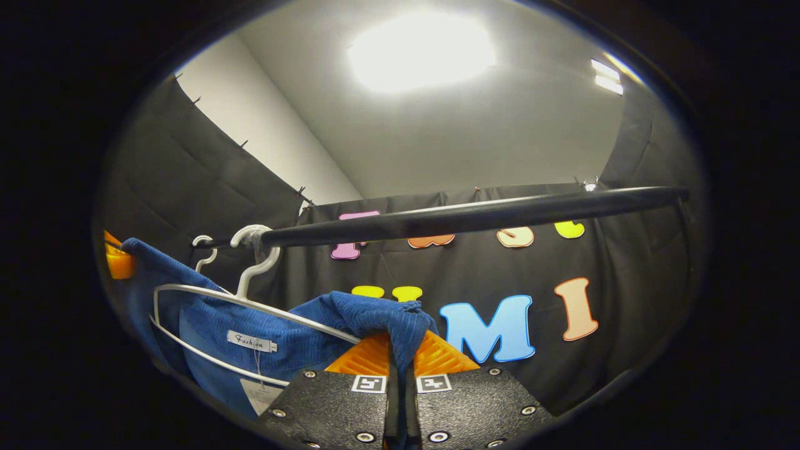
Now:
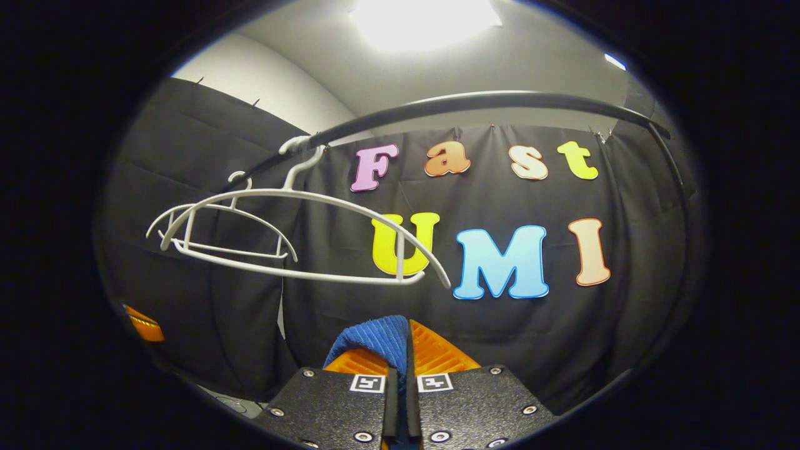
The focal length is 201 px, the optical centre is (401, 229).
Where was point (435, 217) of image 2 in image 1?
[417, 291]
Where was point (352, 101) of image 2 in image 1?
[339, 157]
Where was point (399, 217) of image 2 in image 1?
[380, 290]
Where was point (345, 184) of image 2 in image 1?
[326, 250]
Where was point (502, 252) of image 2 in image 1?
[487, 323]
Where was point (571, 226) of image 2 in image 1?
[557, 289]
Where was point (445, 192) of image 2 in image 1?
[429, 264]
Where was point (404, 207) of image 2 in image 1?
[386, 279]
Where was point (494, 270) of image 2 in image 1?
[478, 340]
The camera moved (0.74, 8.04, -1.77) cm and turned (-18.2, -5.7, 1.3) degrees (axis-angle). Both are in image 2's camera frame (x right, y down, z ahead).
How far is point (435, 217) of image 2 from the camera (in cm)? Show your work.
Match in image 1: (417, 291)
Lens distortion: too large to triangulate
Estimated depth: about 85.2 cm
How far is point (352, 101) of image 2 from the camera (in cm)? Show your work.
Match in image 1: (339, 157)
Lens distortion: too large to triangulate
Estimated depth: about 197.3 cm
